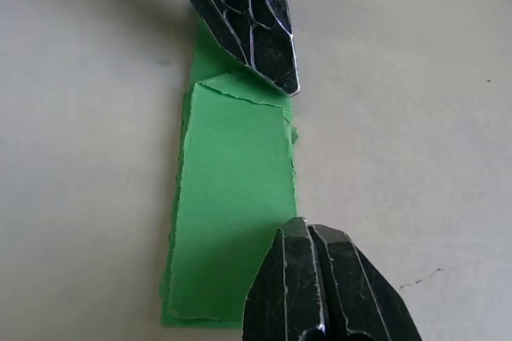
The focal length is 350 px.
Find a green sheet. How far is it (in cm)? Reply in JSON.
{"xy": [234, 198], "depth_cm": 10.8}
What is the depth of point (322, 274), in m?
0.071
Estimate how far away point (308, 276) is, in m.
0.067
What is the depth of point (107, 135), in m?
0.108
